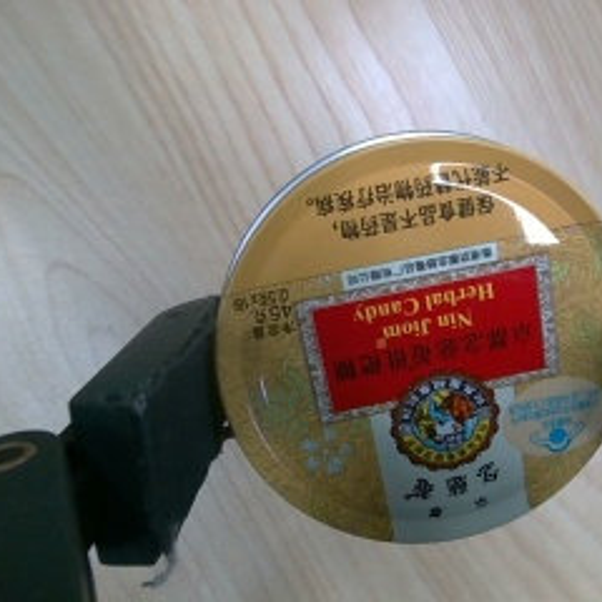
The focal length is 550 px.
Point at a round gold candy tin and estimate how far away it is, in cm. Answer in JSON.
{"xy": [427, 324], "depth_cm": 8.4}
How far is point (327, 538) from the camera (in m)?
0.169
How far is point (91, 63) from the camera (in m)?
0.150
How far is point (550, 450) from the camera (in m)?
0.091
